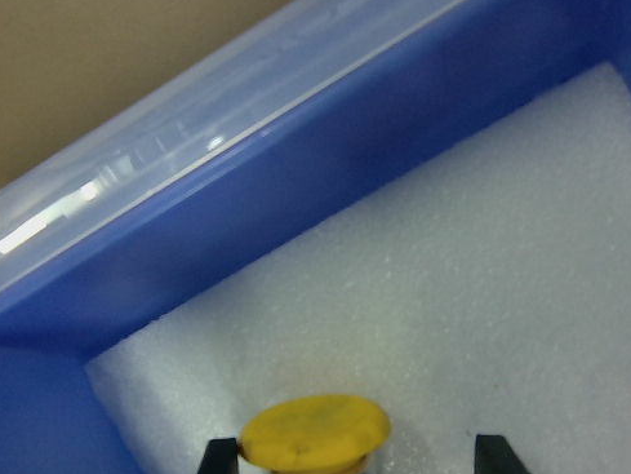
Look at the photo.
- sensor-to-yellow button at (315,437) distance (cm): 15.3
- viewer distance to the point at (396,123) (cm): 15.5
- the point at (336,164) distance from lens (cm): 15.8
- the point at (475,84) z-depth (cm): 15.7
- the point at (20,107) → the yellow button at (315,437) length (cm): 14.4
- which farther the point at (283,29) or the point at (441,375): point at (441,375)
